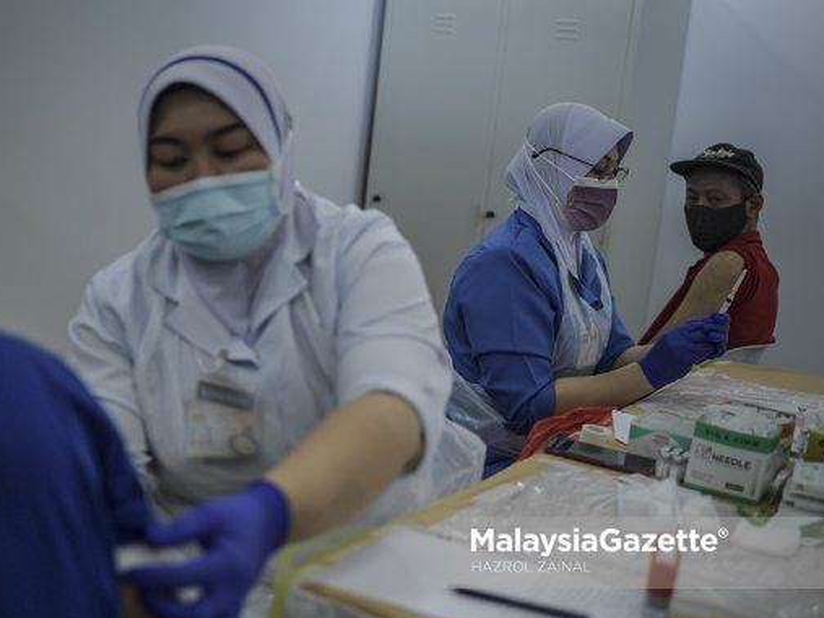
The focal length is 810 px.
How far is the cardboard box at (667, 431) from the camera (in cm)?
154.1
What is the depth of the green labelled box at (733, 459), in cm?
133.3
